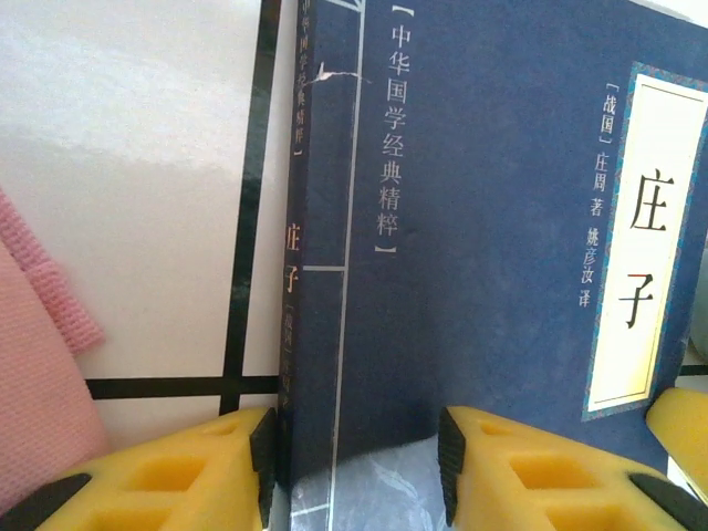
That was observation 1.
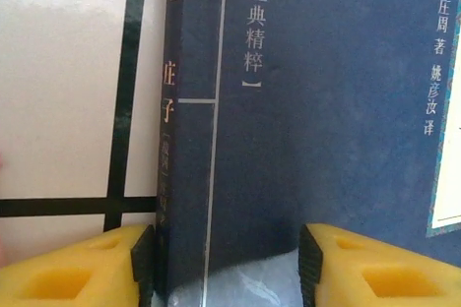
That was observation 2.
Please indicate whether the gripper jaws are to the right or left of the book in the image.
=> left
